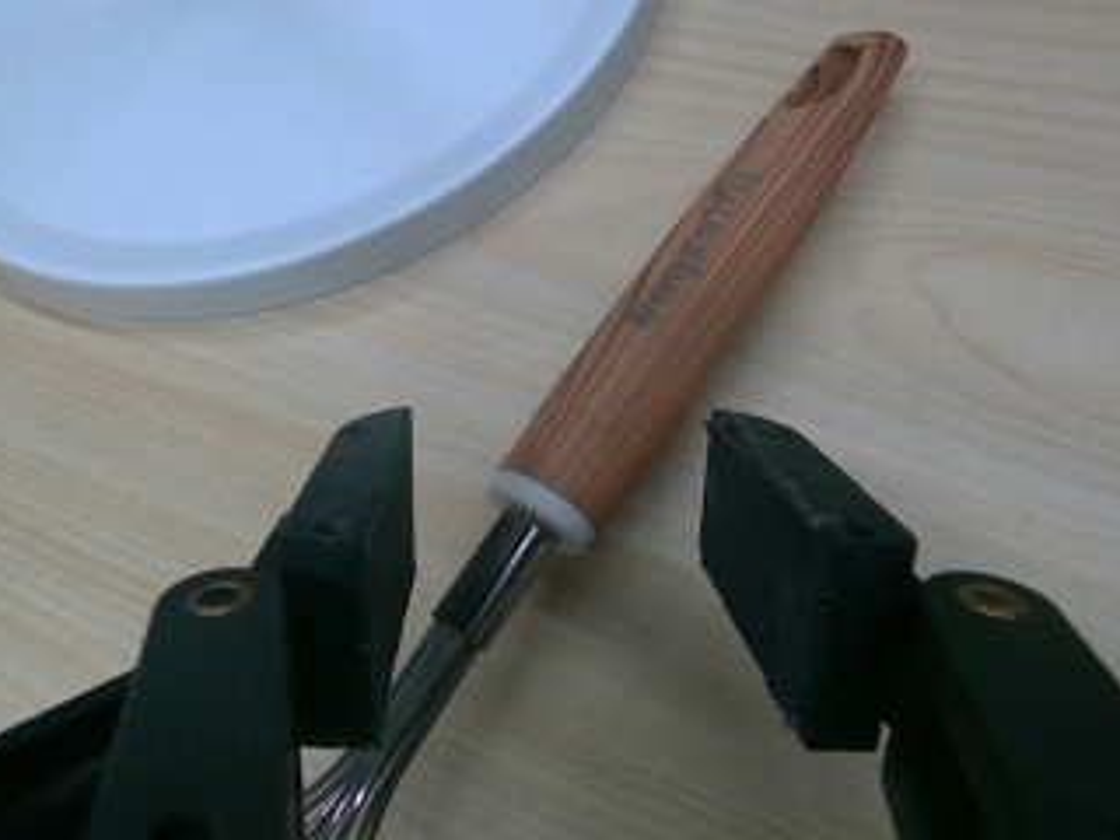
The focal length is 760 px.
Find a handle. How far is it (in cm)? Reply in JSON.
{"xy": [614, 407], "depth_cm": 12.1}
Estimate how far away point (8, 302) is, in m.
0.181
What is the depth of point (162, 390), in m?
0.162
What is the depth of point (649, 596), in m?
0.128
